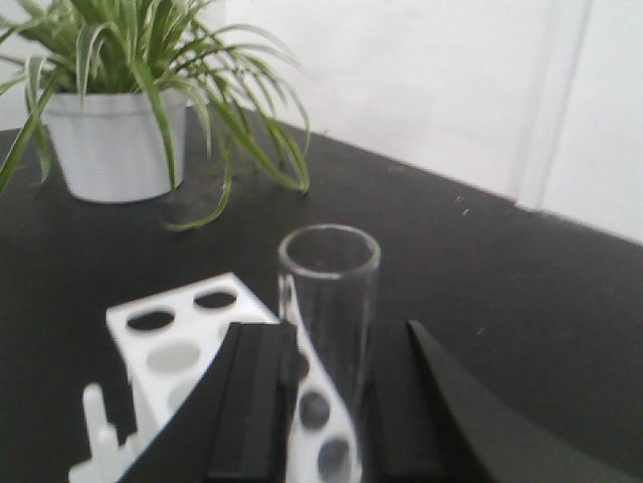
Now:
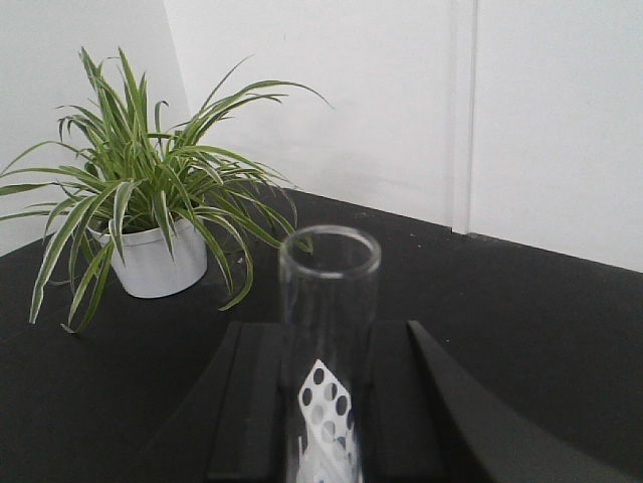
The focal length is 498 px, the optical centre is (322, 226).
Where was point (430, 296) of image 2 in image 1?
[470, 270]
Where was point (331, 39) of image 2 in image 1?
out of view
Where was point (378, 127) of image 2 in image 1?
[443, 50]
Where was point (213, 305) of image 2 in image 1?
[165, 223]
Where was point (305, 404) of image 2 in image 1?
moved
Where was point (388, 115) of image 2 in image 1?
[460, 32]
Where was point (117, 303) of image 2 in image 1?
[48, 198]
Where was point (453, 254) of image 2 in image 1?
[514, 229]
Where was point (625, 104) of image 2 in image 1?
out of view
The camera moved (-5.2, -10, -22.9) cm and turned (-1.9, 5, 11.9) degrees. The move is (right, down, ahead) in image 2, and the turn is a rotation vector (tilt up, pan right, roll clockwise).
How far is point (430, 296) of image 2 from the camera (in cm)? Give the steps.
Same point in image 1: (470, 270)
Lens distortion: small
Without the rotation = (470, 270) rotated by (1.9, -5, -11.9) degrees = (428, 226)
Shift in y = 226 - 296 = -70 px
Pixels from centre = 226 - 226 = 0 px
Depth = (focal length * move down - pixels from centre * move ahead) / shift = (498 * (-10) - 0 * (-22.9)) / (-70) = (-4980 - 0) / (-70) = -4980 / (-70) = 71.1 cm
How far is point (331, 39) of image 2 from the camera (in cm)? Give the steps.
Same point in image 1: out of view, so can't triangulate
Estimated depth: about 88.5 cm
